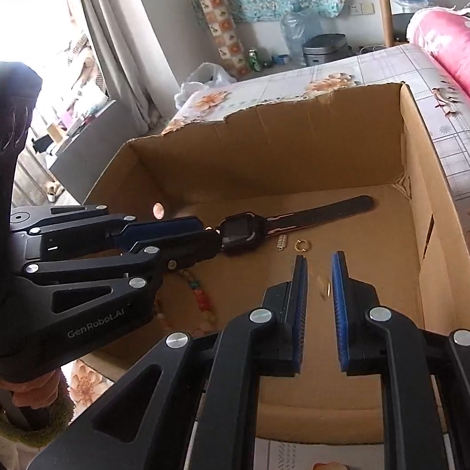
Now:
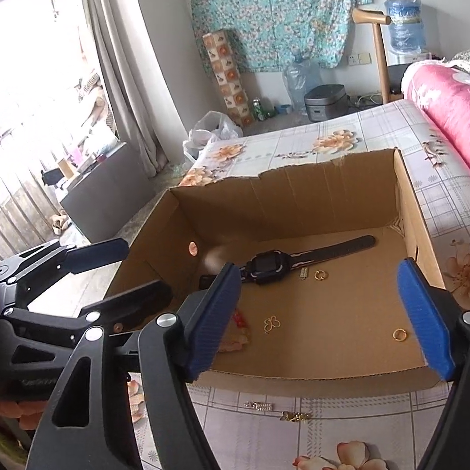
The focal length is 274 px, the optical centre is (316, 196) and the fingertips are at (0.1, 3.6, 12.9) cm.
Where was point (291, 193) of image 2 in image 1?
[266, 140]
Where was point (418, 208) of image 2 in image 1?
[435, 160]
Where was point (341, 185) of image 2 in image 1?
[330, 129]
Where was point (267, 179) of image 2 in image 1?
[235, 122]
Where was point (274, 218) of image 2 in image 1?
[248, 172]
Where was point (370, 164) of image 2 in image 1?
[367, 101]
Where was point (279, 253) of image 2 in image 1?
[253, 217]
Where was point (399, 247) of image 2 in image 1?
[403, 212]
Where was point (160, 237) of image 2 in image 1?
[117, 198]
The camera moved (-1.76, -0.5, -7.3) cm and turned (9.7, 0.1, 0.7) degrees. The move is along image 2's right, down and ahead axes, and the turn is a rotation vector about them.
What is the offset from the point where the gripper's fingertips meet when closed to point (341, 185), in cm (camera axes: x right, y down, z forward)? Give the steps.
Same point in image 1: (330, 129)
Lens distortion: small
Without the rotation = (330, 129) rotated by (-9.7, -0.1, -0.7) degrees = (329, 176)
Parallax in x = 329 - 341 = -12 px
Pixels from centre = 329 - 316 = 13 px
Depth = (focal length * move right - pixels from centre * move ahead) / parallax = (274 * (-1.76) - 13 * (-7.3)) / (-12) = (-482.24 - (-94.9)) / (-12) = -387.34 / (-12) = 32.3 cm
Right of the camera = (x - centre x) * depth / focal length = (341 - 316) * 32.3 / 274 = 2.9 cm
Down from the camera = (y - centre y) * depth / focal length = (185 - 196) * 32.3 / 274 = -1.3 cm
Offset = (right, down, depth) - fingertips = (2.9, -1.3, 32.3) - (0.1, 3.6, 12.9) = (2.8, -4.9, 19.4) cm
Would the fingertips close on that exact spot? no
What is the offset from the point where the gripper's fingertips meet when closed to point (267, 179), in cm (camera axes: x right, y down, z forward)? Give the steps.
Same point in image 1: (235, 122)
Lens distortion: too large to triangulate
Estimated depth ~ 31.7 cm
Right of the camera = (x - centre x) * depth / focal length = (267 - 316) * 31.7 / 274 = -5.7 cm
Down from the camera = (y - centre y) * depth / focal length = (179 - 196) * 31.7 / 274 = -2.0 cm
Offset = (right, down, depth) - fingertips = (-5.7, -2.0, 31.7) - (0.1, 3.6, 12.9) = (-5.8, -5.6, 18.8) cm
Would the fingertips close on that exact spot? no
